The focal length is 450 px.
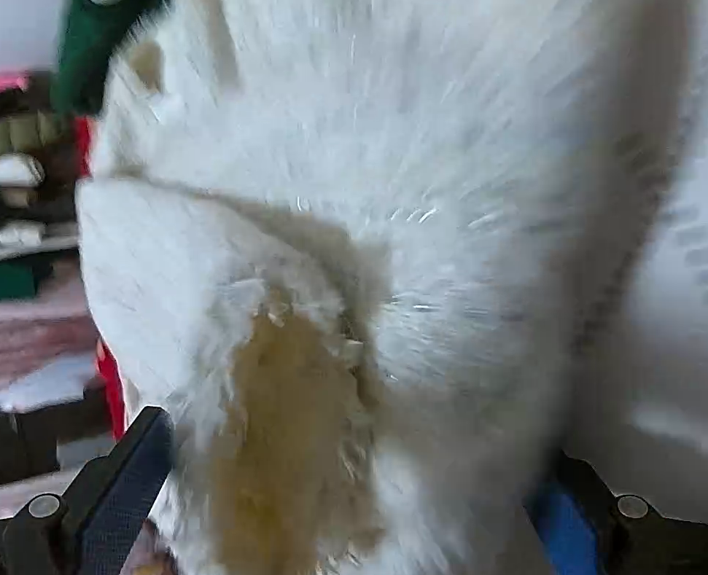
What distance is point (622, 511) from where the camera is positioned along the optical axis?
6.3 centimetres

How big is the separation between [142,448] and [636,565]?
0.102m

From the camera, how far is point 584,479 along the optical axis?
2.97 inches

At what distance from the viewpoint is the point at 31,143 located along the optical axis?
1.491 m

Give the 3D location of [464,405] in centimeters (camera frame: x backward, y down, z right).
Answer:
(-8.2, 2.3, 2.2)

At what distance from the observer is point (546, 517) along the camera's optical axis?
0.259 ft

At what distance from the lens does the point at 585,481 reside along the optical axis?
75 millimetres

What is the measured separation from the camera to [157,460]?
0.096m

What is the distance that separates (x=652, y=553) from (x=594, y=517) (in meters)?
0.014

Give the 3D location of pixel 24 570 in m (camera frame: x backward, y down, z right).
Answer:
(-0.044, 0.044, -0.051)

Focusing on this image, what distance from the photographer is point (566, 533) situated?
0.070 m

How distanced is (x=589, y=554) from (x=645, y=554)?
0.011m

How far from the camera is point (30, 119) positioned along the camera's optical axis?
1.457 metres

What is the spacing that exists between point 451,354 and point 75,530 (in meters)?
0.078
